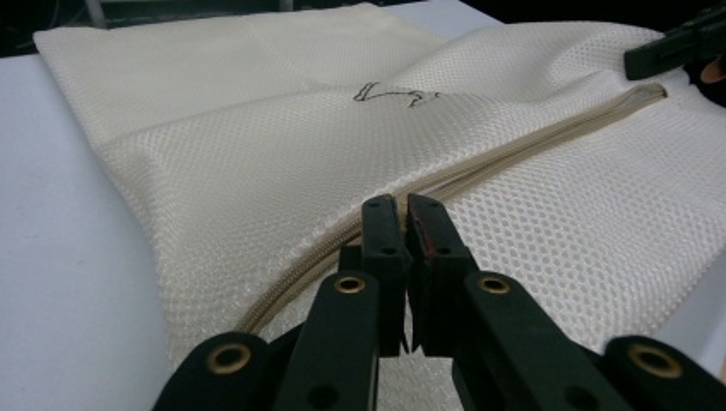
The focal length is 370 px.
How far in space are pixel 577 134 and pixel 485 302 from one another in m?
0.206

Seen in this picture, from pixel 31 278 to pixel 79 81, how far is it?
0.183 m

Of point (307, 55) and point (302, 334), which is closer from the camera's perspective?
point (302, 334)

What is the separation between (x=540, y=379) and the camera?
50mm

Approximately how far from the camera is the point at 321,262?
5.23 inches

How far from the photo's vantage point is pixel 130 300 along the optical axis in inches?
7.32

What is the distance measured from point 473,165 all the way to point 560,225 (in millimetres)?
49

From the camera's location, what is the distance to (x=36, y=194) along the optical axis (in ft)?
0.717

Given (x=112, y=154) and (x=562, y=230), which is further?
(x=112, y=154)

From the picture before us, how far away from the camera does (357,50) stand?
16.06 inches

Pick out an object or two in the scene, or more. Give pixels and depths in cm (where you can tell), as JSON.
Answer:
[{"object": "zipper", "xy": [514, 154], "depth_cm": 19.8}, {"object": "mesh", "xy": [257, 154]}]

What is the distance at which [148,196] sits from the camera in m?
0.207

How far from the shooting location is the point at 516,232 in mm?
168

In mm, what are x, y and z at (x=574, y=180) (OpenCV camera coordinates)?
(112, -13, 197)

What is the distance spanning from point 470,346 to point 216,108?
0.287m

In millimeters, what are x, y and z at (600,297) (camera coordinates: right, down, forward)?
(99, 38, 155)

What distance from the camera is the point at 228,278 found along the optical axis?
15.3 cm

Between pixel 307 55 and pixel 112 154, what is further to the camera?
pixel 307 55
